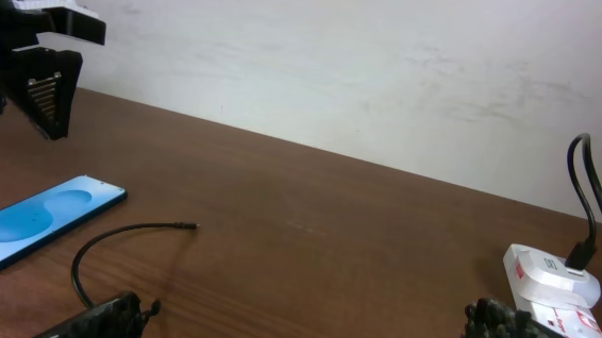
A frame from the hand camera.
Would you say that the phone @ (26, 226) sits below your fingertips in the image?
no

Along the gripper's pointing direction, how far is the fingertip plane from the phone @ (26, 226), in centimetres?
21.4

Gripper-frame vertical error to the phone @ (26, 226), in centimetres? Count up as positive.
-10.6

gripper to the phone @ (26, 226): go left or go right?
left

